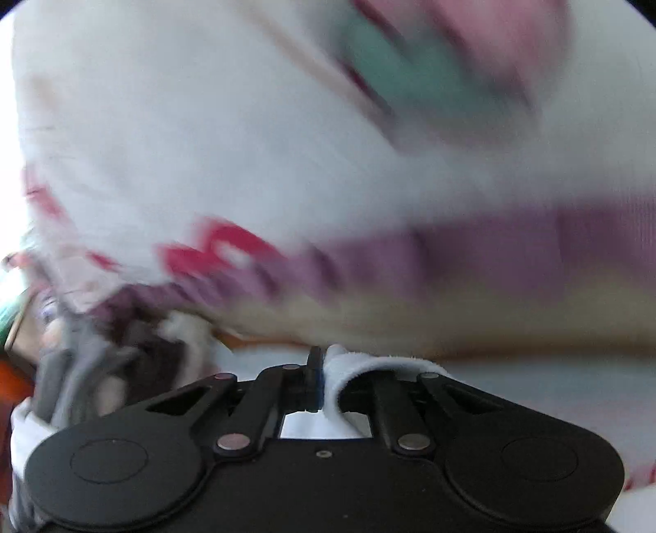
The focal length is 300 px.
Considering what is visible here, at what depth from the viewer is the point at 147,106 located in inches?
4.30

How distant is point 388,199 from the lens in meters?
0.122

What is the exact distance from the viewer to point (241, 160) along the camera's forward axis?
12.9 centimetres

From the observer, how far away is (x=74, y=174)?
18.4 cm

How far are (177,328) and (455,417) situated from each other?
1.398ft

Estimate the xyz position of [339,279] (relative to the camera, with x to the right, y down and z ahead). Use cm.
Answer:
(1.1, -0.6, 19.4)

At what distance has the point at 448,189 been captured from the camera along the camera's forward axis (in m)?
0.106

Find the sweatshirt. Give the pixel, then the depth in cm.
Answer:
(205, 123), 11.3 cm

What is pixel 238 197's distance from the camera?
0.153 meters

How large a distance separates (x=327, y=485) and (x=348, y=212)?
116mm

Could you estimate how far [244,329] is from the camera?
0.382m

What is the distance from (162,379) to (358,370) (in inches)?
14.26

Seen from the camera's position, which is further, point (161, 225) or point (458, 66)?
point (161, 225)

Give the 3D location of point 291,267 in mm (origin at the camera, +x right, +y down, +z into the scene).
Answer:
(-20, -14, 201)

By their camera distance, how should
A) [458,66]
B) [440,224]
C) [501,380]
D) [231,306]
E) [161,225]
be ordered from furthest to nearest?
[231,306] → [161,225] → [501,380] → [440,224] → [458,66]

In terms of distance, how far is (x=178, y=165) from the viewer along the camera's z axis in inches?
5.67

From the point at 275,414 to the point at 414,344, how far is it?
0.597 feet

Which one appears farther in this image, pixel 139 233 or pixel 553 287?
pixel 139 233
